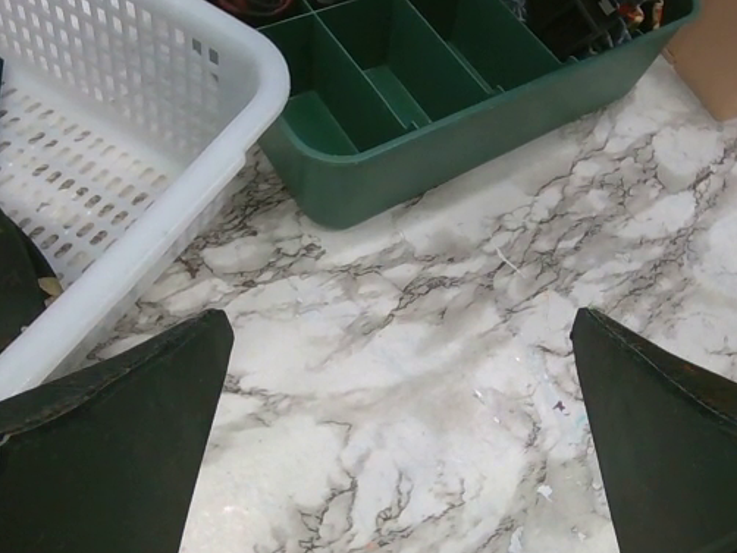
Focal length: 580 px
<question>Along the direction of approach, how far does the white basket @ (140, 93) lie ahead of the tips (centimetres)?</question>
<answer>Roughly 19.9 cm.</answer>
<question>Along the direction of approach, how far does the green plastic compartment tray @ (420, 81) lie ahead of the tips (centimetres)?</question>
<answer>Roughly 25.9 cm.</answer>
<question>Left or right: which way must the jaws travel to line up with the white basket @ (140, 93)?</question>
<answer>Left, judging by the image.</answer>
